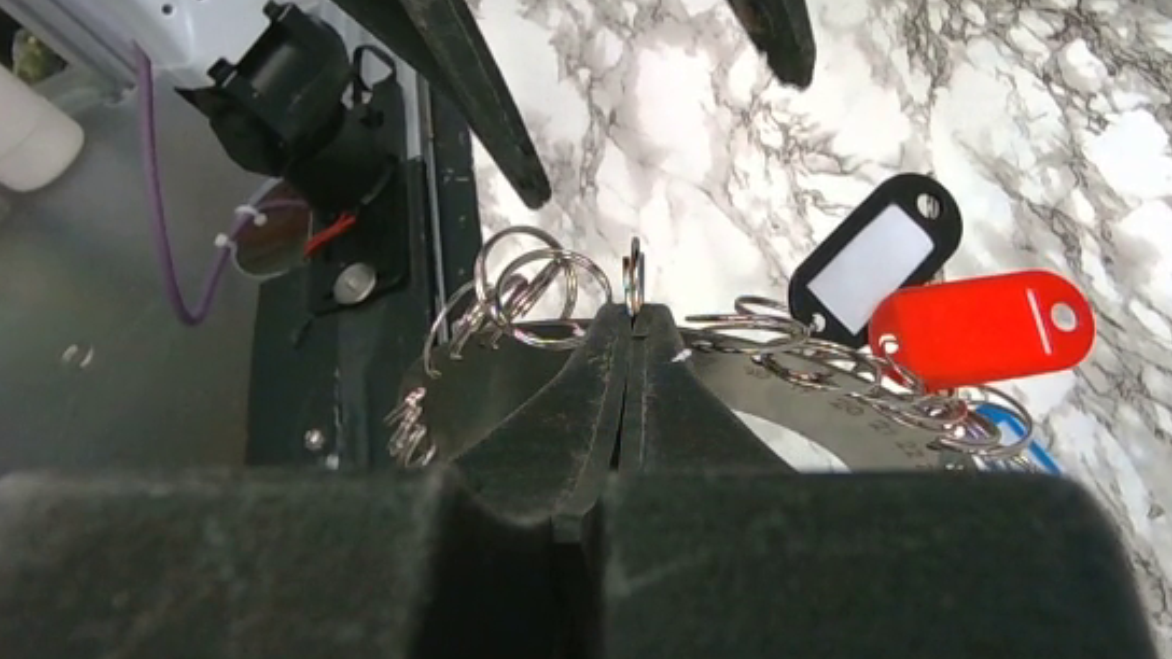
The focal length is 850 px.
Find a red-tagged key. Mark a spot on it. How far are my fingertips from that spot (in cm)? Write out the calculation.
Where the fingertips would meet: pixel (636, 323), depth ≈ 14.9 cm
Red-tagged key: pixel (1022, 324), depth ≈ 17.4 cm
Ahead = object depth − fingertip depth = 17.4 − 14.9 = 2.5 cm
Right of the fingertips ≈ 7.8 cm
Down from the fingertips ≈ 0.4 cm
Total distance = √(ahead² + right² + down²) = √(2.5² + 7.8² + 0.4²) = 8.2 cm
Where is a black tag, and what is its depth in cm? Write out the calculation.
Pixel: (903, 233)
Edge pixels: (842, 224), (903, 285)
Span in pixels = √((903 − 842)² + (285 − 224)²) = 86 px
Physical span ≈ 1.9 cm
Distance = focal length × physical span / span in pixels = 850 × 1.9 / 86 = 18.8 cm
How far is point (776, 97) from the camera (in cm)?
52.8
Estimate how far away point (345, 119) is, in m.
0.543
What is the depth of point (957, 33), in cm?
51.2
